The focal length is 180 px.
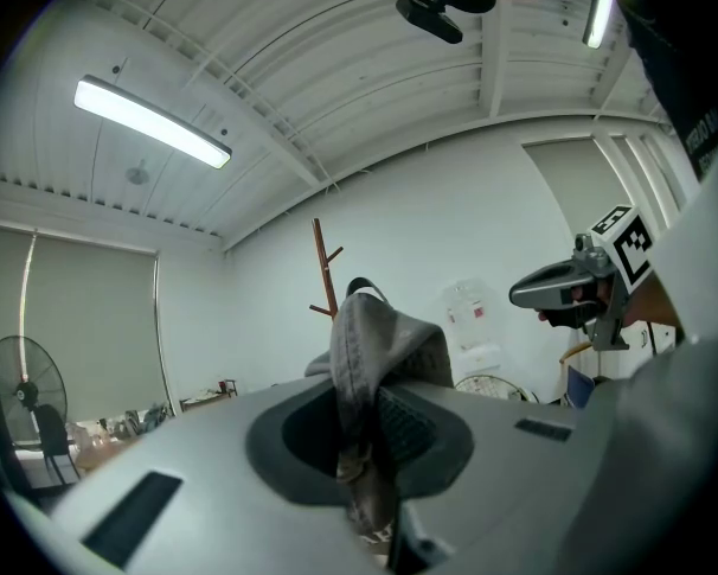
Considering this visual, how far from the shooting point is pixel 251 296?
2.207 meters

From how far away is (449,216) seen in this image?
1.452 meters

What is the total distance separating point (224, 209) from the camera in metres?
1.816

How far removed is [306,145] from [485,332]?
7.368 feet

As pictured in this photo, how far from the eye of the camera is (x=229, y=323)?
88.20 inches

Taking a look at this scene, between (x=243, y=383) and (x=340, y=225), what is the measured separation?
8.326 feet

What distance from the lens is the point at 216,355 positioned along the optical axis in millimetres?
1928

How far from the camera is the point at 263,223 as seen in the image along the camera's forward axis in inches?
83.01

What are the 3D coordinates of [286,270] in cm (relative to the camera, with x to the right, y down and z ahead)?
(-87.1, -19.9, 203.4)

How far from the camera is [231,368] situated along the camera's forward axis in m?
2.065

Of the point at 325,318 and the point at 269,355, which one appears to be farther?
the point at 269,355

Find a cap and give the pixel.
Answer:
[380, 338]

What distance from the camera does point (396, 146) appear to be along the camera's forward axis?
4.881ft

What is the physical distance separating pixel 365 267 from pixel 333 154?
1.260 metres

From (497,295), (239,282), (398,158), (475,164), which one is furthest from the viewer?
(239,282)

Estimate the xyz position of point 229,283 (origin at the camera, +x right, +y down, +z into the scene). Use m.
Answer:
(-2.008, -0.053, 2.395)

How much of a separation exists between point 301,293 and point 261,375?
127.0cm

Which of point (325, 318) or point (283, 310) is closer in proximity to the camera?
point (325, 318)
